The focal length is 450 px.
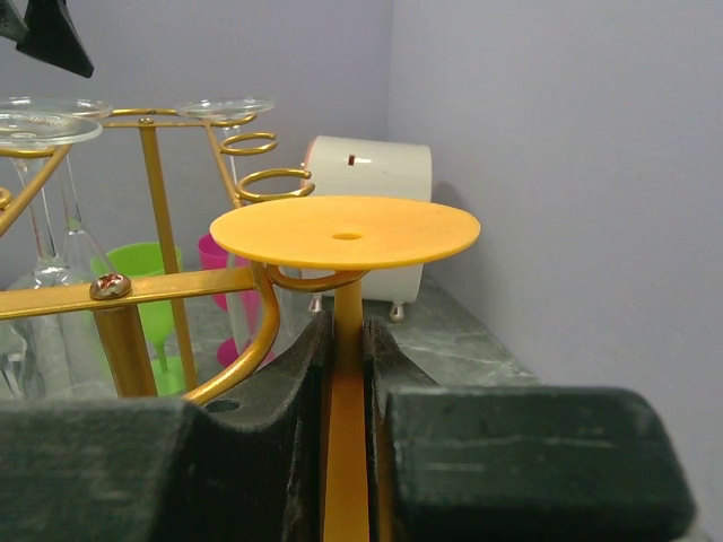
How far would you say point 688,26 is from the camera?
1.179 feet

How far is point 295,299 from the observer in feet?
2.372

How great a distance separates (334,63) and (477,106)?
29.5 centimetres

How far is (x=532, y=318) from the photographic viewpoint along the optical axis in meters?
0.586

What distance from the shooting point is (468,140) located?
25.83 inches

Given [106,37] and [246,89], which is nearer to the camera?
[106,37]

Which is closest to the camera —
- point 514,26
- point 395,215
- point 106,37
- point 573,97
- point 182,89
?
point 395,215

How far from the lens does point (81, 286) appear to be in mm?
115

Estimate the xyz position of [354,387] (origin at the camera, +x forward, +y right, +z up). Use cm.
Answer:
(12.4, -0.4, -3.3)

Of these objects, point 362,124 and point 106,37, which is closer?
point 106,37

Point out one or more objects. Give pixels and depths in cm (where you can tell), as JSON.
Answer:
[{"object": "rack", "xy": [148, 288], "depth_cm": 11.6}, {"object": "orange glass", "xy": [345, 232]}]

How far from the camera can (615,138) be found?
436 mm

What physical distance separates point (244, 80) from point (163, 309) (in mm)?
436

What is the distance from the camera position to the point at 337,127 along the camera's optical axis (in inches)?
32.71

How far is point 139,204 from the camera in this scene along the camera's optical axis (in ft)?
2.471

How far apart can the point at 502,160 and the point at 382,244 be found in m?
0.528

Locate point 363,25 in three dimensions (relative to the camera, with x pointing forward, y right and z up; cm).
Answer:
(76.8, -1.2, 42.2)

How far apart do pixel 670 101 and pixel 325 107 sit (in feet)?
1.850
